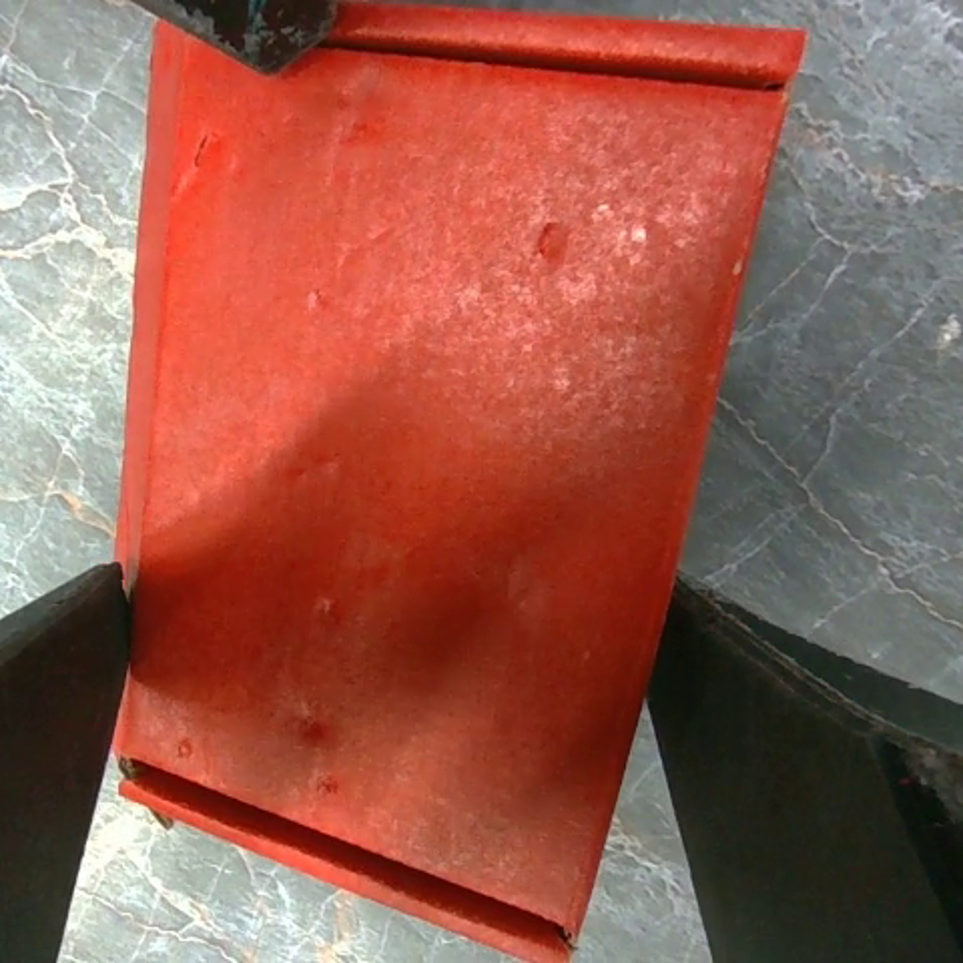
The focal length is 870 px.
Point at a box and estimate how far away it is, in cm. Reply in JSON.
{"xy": [428, 402], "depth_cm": 11.9}
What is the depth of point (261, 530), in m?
0.131
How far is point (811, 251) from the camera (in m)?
0.141
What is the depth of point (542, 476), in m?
0.116
